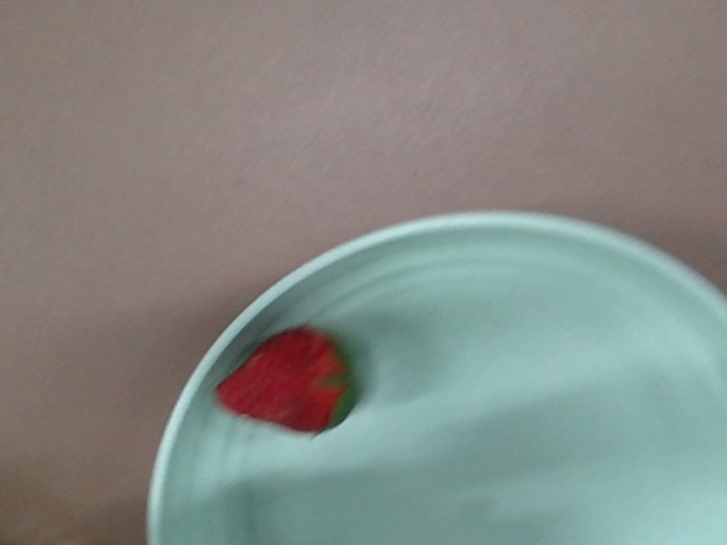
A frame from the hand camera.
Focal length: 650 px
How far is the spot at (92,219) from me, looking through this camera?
around 20.9cm
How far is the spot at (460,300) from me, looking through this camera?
around 19.8cm
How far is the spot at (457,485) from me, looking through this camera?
around 20.6cm
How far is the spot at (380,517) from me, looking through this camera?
around 20.9cm
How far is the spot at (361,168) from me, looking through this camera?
around 20.2cm
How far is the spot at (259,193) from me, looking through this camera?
around 20.5cm
